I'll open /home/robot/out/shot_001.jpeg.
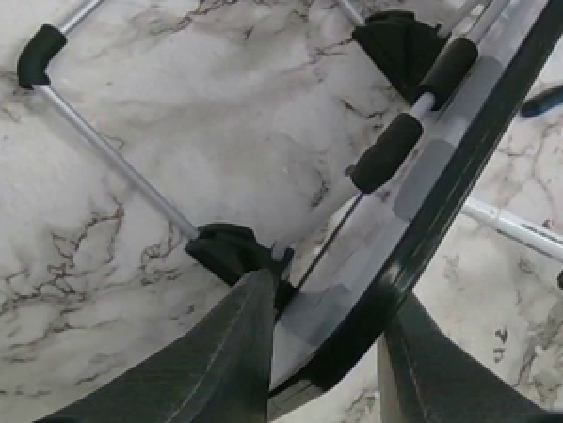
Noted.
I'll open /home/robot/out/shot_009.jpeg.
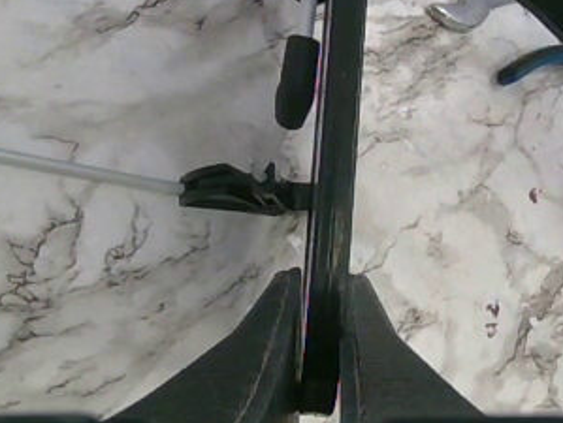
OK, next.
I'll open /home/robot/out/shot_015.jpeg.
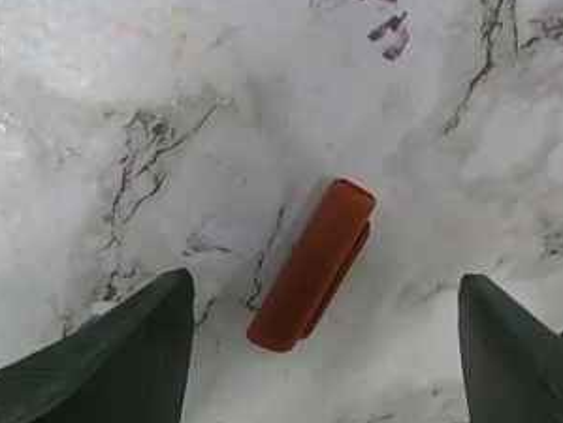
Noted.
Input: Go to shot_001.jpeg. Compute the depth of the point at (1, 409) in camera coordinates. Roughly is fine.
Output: Looks like 278 millimeters.
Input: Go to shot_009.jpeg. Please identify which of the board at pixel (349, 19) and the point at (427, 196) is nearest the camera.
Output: Looks like the board at pixel (349, 19).
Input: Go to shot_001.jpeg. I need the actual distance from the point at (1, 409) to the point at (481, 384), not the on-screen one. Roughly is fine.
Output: Around 233 millimeters, point to point.
